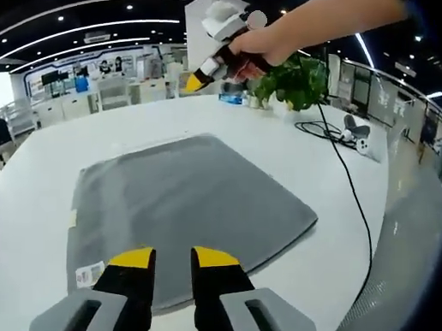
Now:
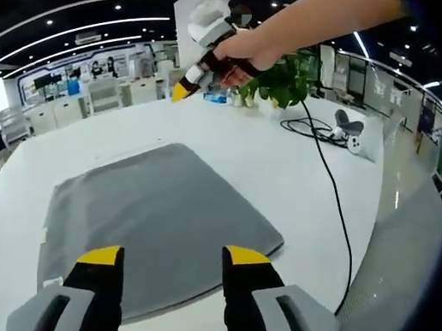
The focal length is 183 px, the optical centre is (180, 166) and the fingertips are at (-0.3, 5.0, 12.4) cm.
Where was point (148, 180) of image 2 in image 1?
[185, 165]
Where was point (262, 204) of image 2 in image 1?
[293, 189]
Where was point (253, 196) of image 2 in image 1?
[283, 182]
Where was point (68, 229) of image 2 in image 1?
[102, 211]
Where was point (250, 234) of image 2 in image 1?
[286, 215]
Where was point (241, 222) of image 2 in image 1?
[278, 203]
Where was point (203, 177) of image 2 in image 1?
[236, 164]
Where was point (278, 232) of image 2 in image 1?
[312, 209]
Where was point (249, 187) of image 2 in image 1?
[279, 175]
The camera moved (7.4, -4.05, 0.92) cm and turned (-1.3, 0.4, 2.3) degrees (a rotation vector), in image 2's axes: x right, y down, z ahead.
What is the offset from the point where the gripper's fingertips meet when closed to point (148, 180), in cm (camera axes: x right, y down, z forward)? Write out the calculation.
In image 1: (185, 165)
Lens distortion: small
With the camera's turn undone = (185, 165) rotated by (1.3, -0.4, -2.3) degrees = (184, 161)
Parallax in x = 184 − 148 = 36 px
Pixels from centre = 184 − 180 = 4 px
Depth = (focal length × move right − pixels from centre × move ahead) ÷ parallax = (183 × 7.4 − 4 × 0.92) ÷ 36 = (1354.2 − 3.68) ÷ 36 = 1350.52 ÷ 36 = 37.5 cm
Right of the camera ≈ -6.7 cm
Down from the camera ≈ 3.0 cm
Offset = (right, down, depth) − fingertips = (-6.7, 3.0, 37.5) − (-0.3, 5.0, 12.4) = (-6.4, -2.0, 25.1) cm
Between the fingers? no
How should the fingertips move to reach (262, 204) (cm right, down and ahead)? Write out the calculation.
In image 1: (293, 189)
Lens distortion: too large to triangulate
Estimated depth ≈ 29.8 cm
Right of the camera ≈ 14.6 cm
Down from the camera ≈ 6.9 cm
Offset = (right, down, depth) − fingertips = (14.6, 6.9, 29.8) − (-0.3, 5.0, 12.4) = (14.9, 1.9, 17.4) cm
Between the fingers? no
